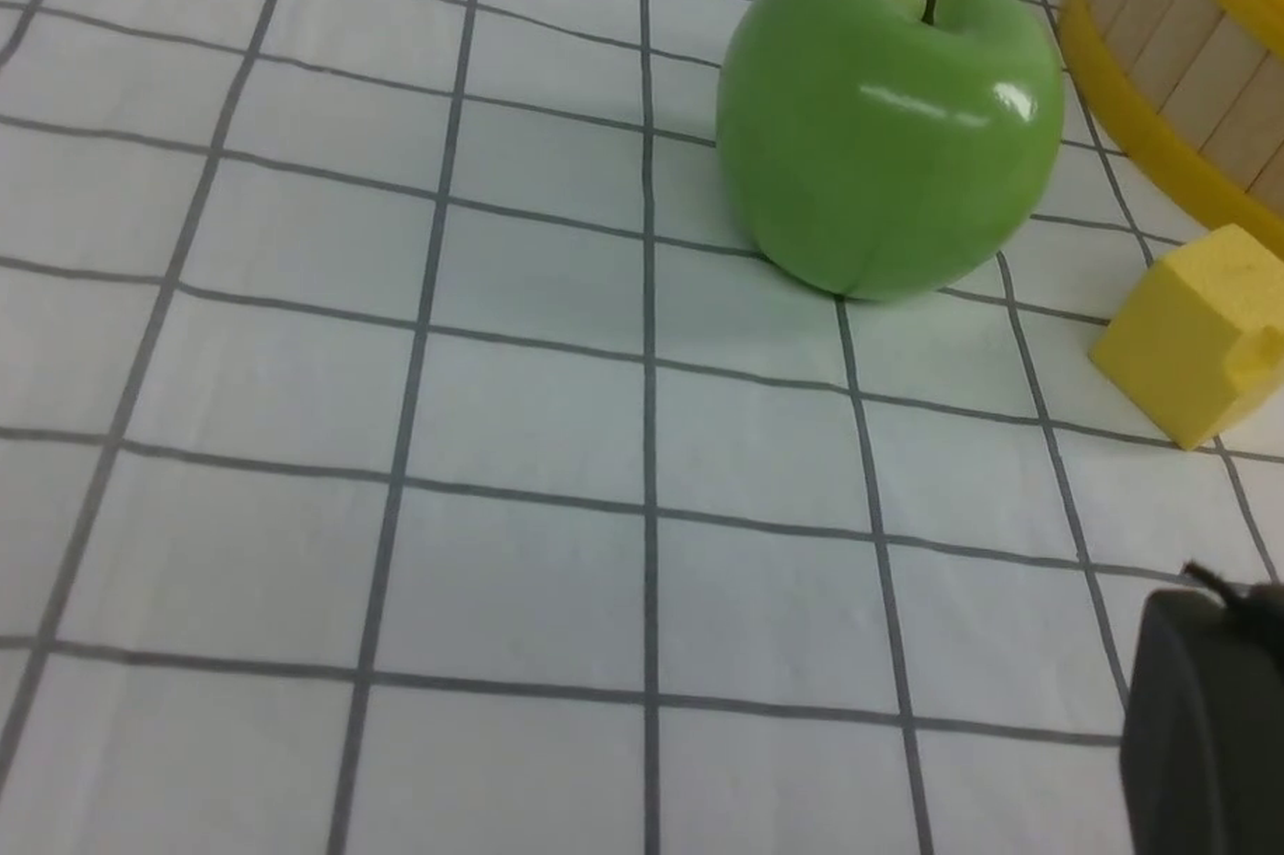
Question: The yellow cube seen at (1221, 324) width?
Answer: 4.8 cm

